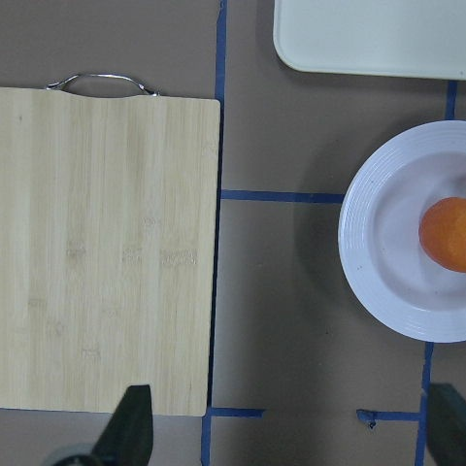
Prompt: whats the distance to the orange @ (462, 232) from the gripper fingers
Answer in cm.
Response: Roughly 31.3 centimeters

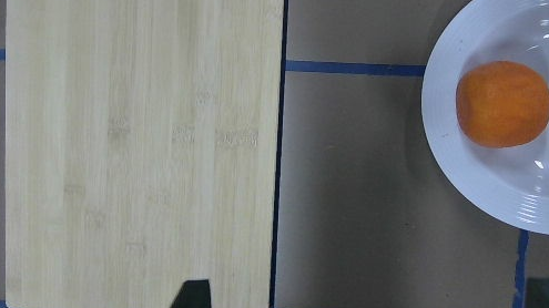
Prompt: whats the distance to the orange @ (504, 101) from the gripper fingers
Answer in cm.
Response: Roughly 30.8 centimeters

